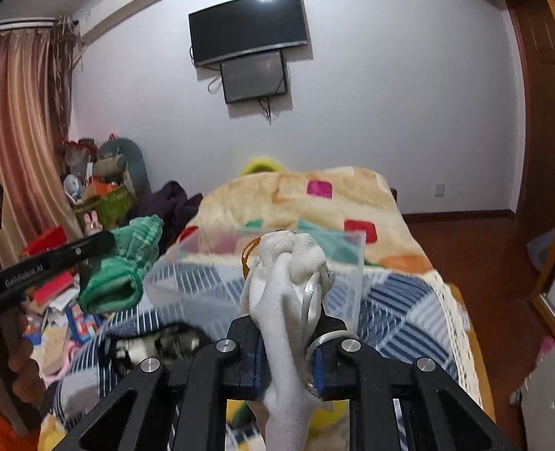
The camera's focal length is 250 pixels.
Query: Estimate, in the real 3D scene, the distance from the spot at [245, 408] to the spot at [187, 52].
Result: 1.85 m
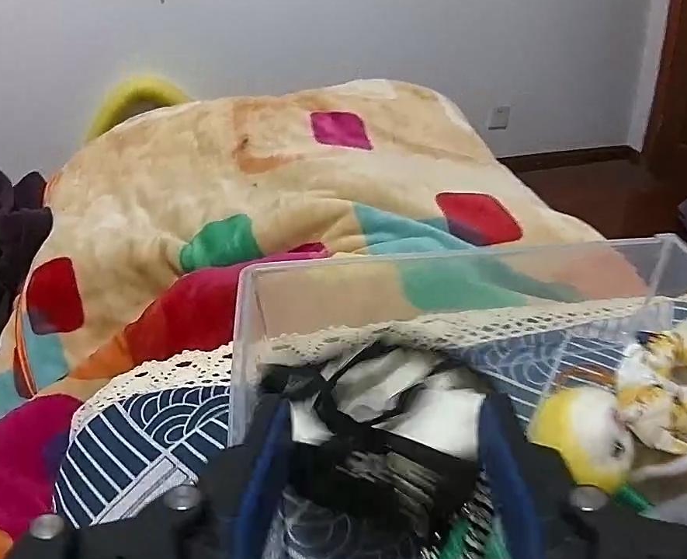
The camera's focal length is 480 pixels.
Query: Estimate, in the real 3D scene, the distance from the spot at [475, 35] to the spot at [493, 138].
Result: 0.44 m
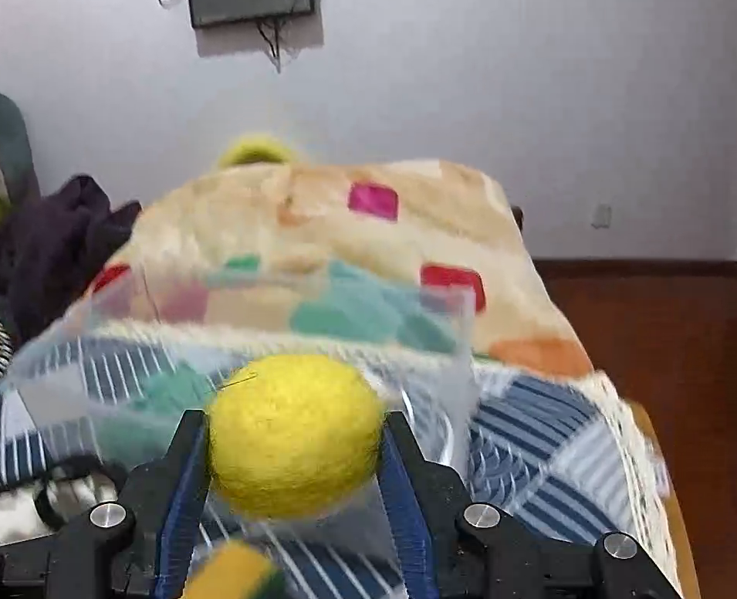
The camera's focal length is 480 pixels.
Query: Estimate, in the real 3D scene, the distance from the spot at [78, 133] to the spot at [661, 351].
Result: 2.18 m
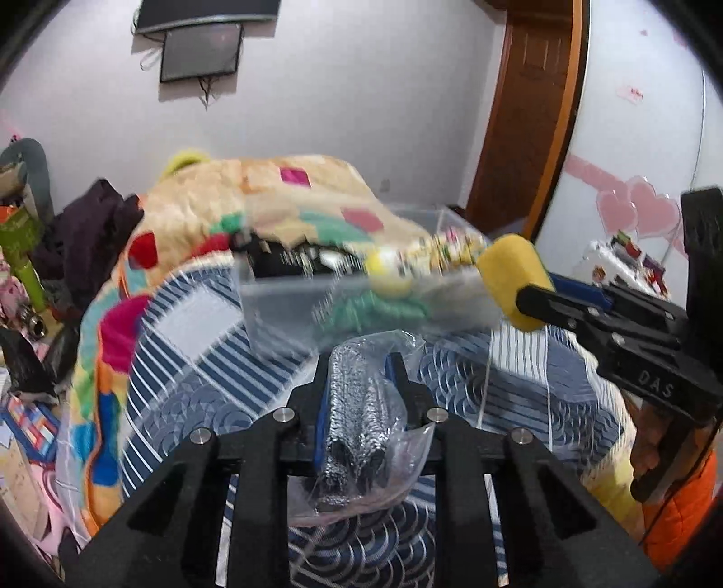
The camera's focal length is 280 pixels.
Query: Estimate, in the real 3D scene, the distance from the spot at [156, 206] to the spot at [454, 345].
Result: 0.72 m
